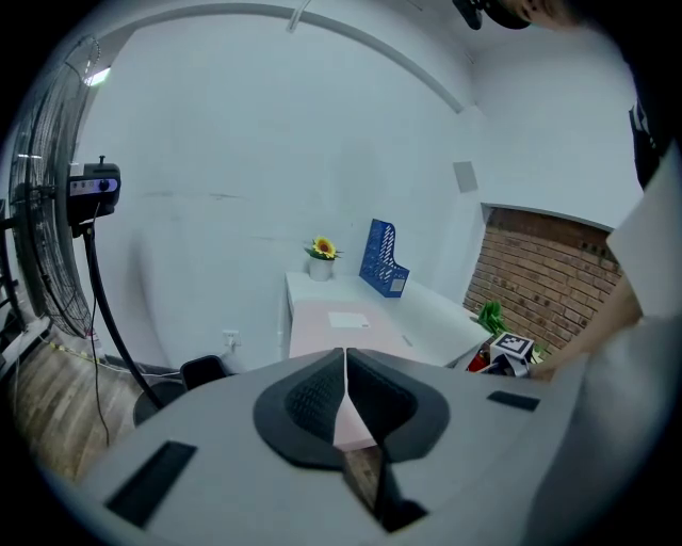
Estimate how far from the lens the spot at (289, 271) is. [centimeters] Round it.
72

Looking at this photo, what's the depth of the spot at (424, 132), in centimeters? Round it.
73

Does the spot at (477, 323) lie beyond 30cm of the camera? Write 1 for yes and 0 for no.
1

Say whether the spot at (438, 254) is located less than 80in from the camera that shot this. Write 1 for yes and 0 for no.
1

